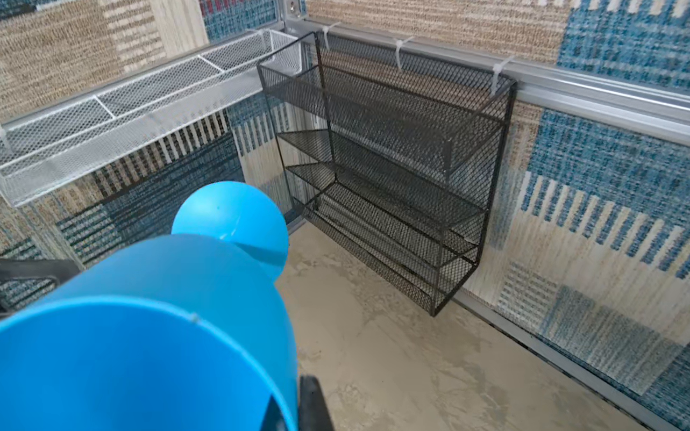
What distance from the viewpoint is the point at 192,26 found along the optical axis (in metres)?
0.527

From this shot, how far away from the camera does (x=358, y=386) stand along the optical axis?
1.868ft

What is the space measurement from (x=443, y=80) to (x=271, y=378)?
0.457 m

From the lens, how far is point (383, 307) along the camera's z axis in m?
0.666

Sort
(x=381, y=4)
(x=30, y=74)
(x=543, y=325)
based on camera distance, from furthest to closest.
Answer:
1. (x=543, y=325)
2. (x=381, y=4)
3. (x=30, y=74)

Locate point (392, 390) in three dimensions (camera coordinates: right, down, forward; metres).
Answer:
(0.065, 0.240, 0.564)

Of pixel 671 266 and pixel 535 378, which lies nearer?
pixel 671 266

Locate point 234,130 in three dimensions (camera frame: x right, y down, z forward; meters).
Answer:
(-0.212, -0.152, 0.664)

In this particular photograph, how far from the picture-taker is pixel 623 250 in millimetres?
488

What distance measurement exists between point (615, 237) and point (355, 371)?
14.96 inches

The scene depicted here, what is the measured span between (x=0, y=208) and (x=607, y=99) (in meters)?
0.713

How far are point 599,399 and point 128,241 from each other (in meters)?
0.744

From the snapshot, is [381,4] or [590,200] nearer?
[590,200]

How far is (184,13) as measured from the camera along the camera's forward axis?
510 millimetres

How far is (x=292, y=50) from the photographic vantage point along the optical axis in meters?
0.567

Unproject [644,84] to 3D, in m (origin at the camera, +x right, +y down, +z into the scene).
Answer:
(0.261, -0.111, 0.358)

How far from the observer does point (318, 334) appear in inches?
24.78

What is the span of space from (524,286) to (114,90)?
666 millimetres

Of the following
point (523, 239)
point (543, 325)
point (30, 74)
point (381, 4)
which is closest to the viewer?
point (30, 74)

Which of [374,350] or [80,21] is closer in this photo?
[80,21]

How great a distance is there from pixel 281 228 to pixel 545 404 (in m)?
0.523

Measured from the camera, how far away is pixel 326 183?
2.599 feet

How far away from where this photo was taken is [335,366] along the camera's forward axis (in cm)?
59.1
